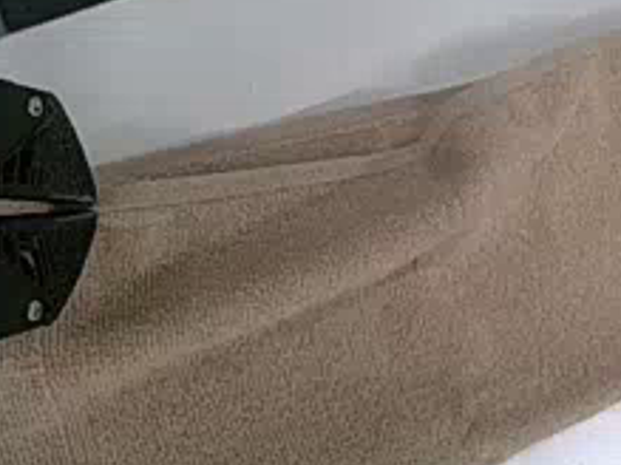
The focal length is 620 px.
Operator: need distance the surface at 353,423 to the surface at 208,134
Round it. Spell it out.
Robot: Five inches
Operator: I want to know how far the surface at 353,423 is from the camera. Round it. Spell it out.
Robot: Ten inches
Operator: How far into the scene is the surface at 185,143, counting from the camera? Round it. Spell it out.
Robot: Ten inches
